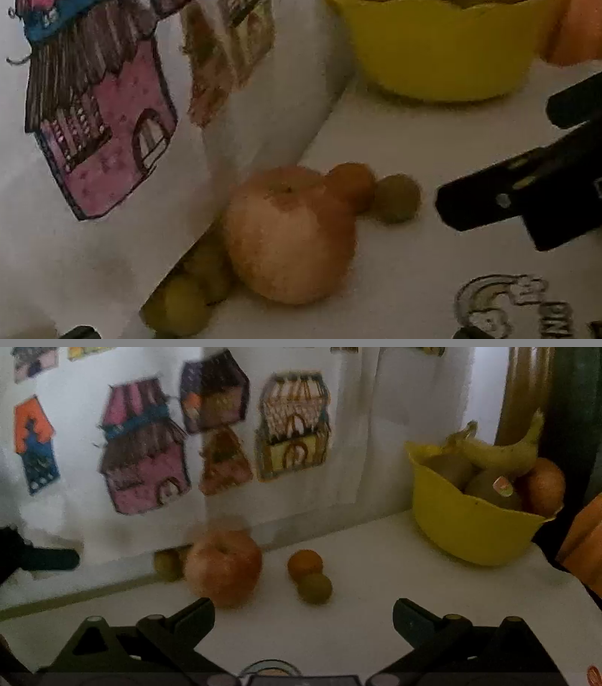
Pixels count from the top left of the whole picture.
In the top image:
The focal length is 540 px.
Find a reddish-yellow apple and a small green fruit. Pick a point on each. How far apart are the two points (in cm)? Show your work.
Reddish-yellow apple: pixel (293, 235), depth ≈ 23.1 cm
Small green fruit: pixel (397, 197), depth ≈ 30.5 cm
Gap across the image ≈ 6.5 cm
Depth gap = 30.5 − 23.1 = 7.4 cm
Straight-line distance = √(gap across the image² + depth gap²) = √(6.5² + 7.4²) = 9.8 cm
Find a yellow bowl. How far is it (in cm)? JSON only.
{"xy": [444, 52], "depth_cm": 40.3}
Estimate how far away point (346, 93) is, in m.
0.507
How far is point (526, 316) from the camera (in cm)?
22.8
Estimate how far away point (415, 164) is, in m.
0.372
